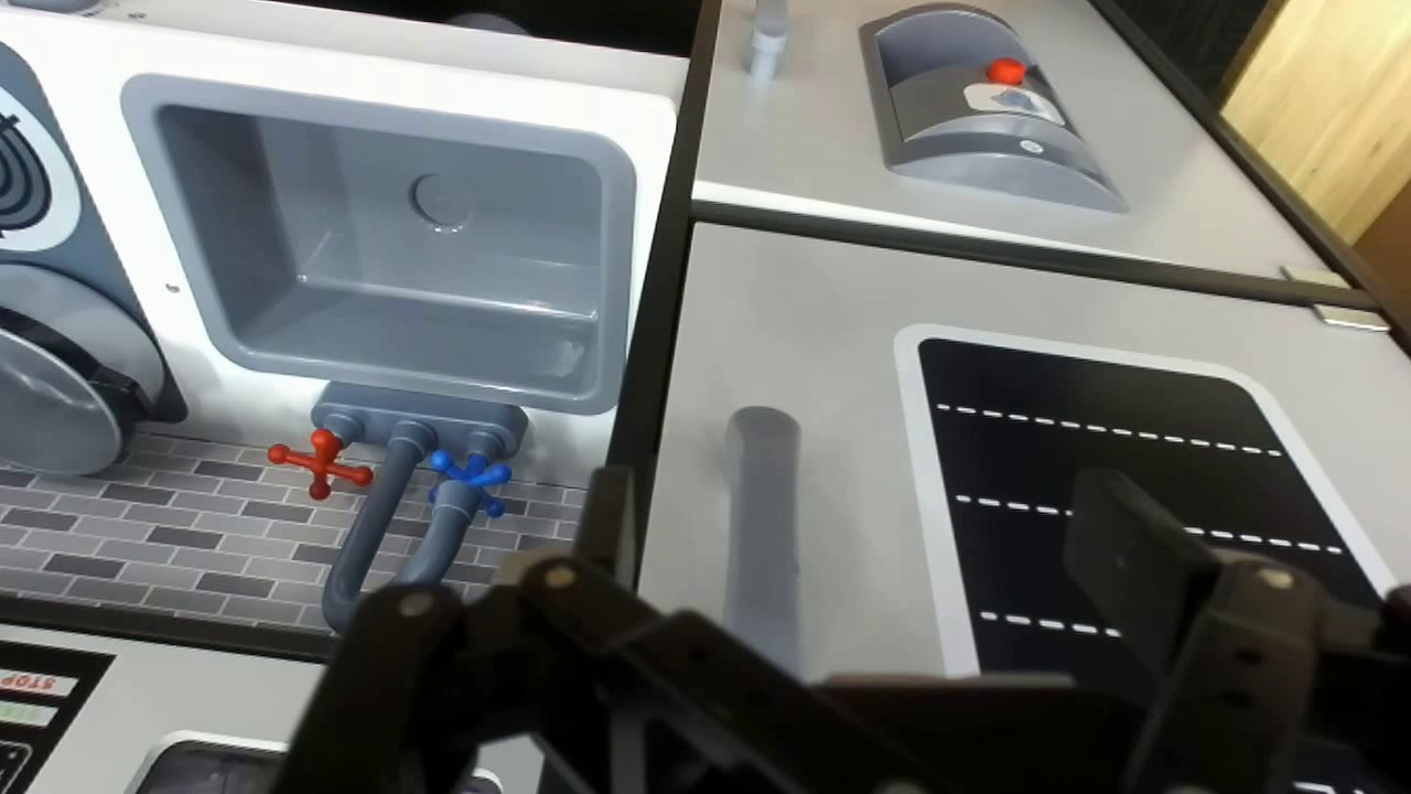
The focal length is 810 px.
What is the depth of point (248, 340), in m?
0.501
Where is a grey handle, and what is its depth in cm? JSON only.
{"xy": [762, 428], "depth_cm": 20.7}
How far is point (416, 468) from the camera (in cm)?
49.7
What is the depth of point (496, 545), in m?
0.528
